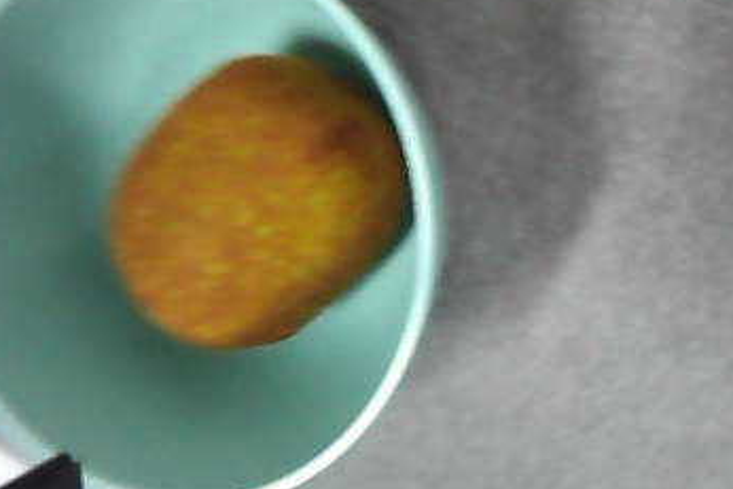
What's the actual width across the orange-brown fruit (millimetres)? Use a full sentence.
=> Width-wise, the orange-brown fruit comes in at 70 millimeters.
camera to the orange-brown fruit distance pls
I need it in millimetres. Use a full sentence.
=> The orange-brown fruit sits 196 millimeters from the camera.
